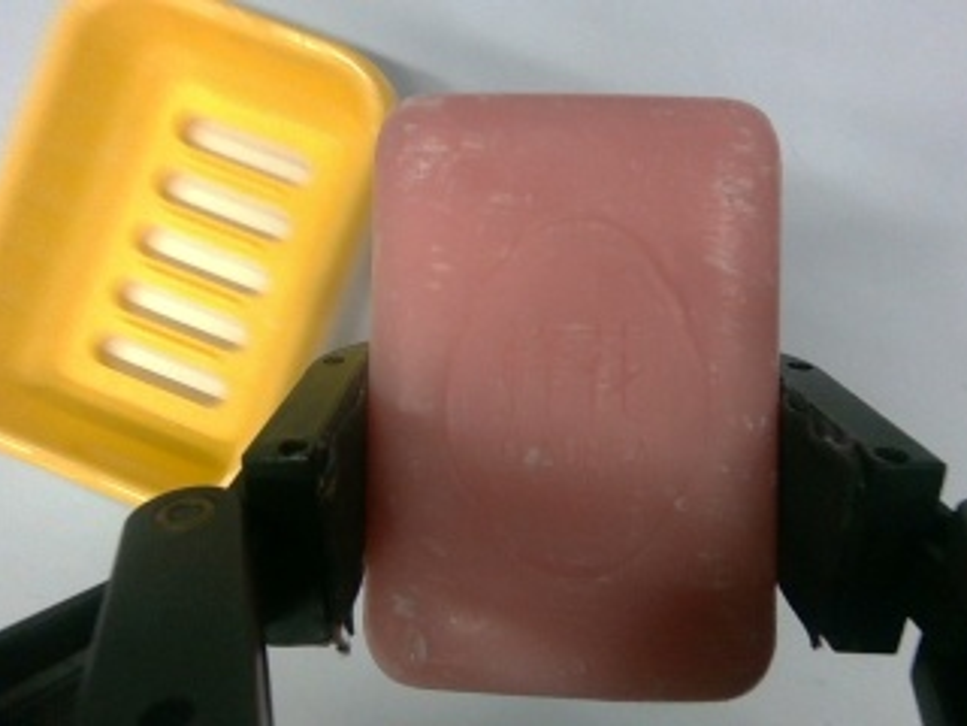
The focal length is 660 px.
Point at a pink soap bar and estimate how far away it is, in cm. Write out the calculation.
Pixel: (575, 364)
Edge pixels: (368, 395), (773, 399)
Size in the image = sqrt((773 - 368)^2 + (399 - 395)^2) = 405 px
Physical size ≈ 4.5 cm
Depth = focal length * physical size / size in the image = 660 * 4.5 / 405 = 7.3 cm
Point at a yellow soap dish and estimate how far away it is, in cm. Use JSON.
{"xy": [161, 261], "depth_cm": 19.3}
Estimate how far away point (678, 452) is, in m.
0.070
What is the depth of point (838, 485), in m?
0.067
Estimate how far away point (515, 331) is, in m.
0.070
